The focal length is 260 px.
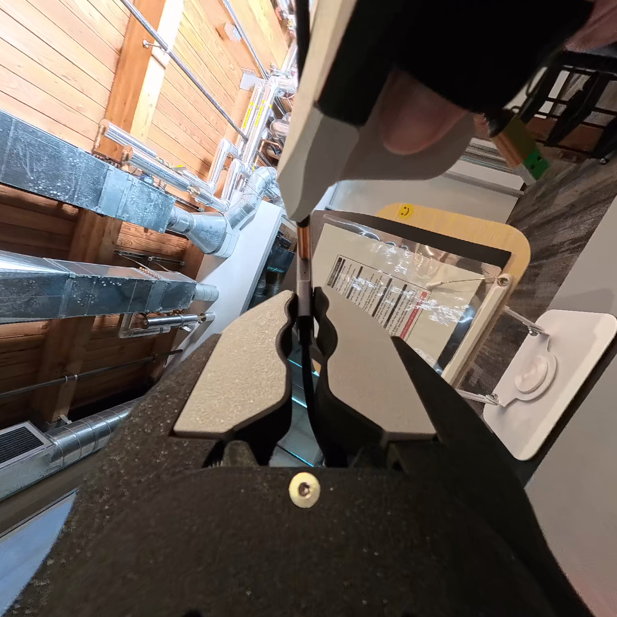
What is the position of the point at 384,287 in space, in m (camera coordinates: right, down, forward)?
(0.128, -0.036, 0.433)

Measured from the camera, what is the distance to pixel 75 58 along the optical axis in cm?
172.8

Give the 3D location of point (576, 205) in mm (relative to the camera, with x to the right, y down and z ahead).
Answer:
(2060, -793, 1986)

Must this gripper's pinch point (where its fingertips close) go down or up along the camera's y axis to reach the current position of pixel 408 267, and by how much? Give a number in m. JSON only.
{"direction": "up", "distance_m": 0.058}

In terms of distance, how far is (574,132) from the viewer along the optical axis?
78.14 inches

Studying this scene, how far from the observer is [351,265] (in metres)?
0.470

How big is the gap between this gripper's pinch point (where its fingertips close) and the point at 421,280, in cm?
31.5

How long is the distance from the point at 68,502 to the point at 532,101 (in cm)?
488.0

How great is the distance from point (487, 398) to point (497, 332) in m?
2.276

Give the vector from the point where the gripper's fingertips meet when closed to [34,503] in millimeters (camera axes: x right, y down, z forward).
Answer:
(-2343, 1673, 2071)

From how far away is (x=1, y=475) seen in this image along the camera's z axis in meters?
1.650

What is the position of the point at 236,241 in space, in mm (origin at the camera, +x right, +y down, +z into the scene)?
(-842, -781, 3034)

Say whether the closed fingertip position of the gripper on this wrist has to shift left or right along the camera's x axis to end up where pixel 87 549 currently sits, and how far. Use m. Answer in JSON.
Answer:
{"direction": "left", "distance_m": 0.036}

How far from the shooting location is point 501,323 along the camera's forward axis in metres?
2.273

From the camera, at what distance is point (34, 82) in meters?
1.615

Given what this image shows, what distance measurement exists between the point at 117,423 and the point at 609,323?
325.5cm

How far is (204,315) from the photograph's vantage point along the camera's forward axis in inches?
118.26

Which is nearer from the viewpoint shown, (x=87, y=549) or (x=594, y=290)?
(x=87, y=549)

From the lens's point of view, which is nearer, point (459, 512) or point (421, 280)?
point (459, 512)

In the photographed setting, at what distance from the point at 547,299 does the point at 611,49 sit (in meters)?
1.650

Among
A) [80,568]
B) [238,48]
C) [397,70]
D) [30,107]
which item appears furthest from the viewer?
[238,48]

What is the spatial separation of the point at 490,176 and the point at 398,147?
4467mm

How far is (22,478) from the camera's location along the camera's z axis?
1.802m

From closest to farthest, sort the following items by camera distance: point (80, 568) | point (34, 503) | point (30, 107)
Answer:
1. point (80, 568)
2. point (30, 107)
3. point (34, 503)

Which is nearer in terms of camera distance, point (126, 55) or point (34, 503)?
point (126, 55)

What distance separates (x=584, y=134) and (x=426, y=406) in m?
3.111

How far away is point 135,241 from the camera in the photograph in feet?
8.696
